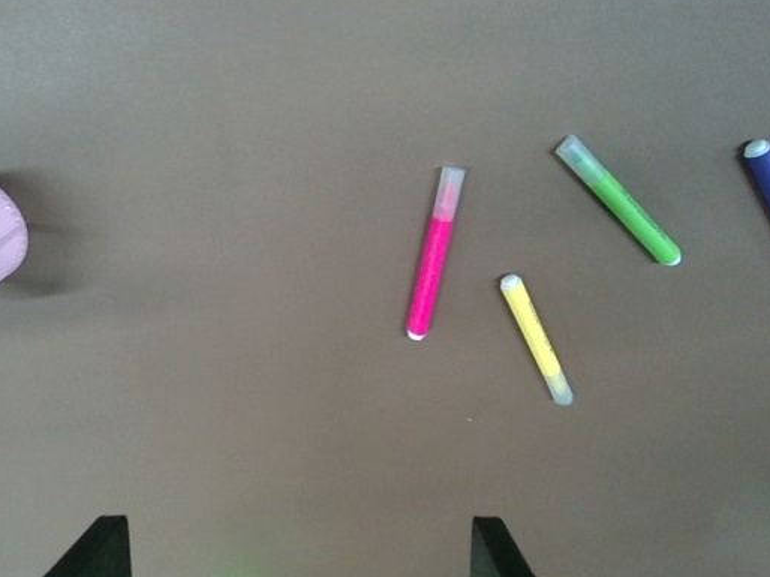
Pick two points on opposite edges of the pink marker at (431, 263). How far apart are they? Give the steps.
True span ≈ 13.2 cm
Edges: (414, 339), (454, 167)
Span in pixels = √((454 − 414)² + (339 − 167)²) = 177 px
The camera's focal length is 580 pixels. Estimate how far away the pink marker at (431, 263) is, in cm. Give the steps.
Distance from the camera = focal length × true span / span in pixels = 580 × 13.2 / 177 = 43.3 cm
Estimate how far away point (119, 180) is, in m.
0.39
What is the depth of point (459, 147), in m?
0.39
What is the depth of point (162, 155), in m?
0.39
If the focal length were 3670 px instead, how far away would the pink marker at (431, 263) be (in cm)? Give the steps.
Distance from the camera = focal length × true span / span in pixels = 3670 × 13.2 / 177 = 273.7 cm
